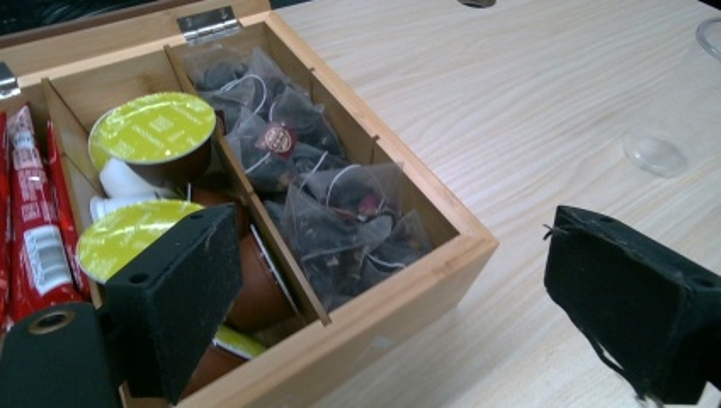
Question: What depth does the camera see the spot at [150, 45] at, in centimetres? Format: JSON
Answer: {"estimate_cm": 24.0}

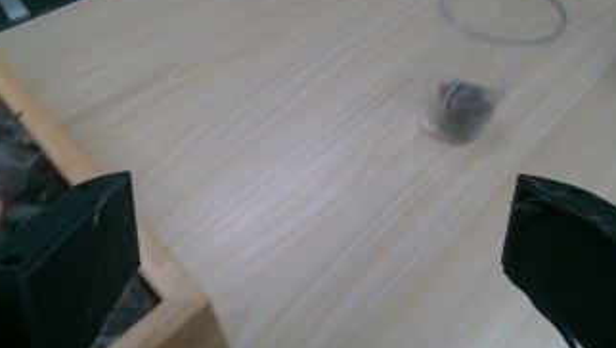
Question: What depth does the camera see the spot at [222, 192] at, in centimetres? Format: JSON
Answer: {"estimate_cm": 27.5}

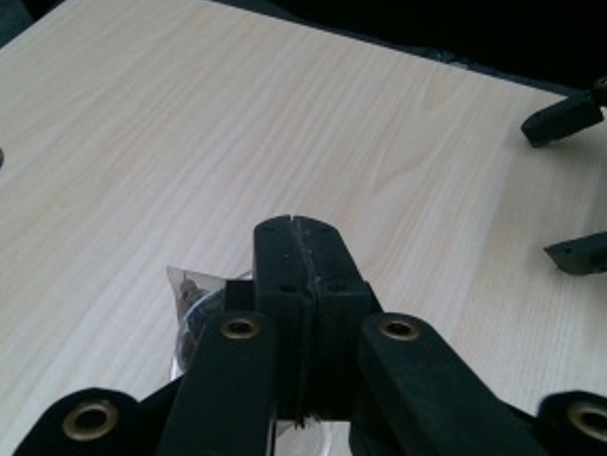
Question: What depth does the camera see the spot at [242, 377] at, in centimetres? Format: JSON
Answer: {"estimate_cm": 6.3}

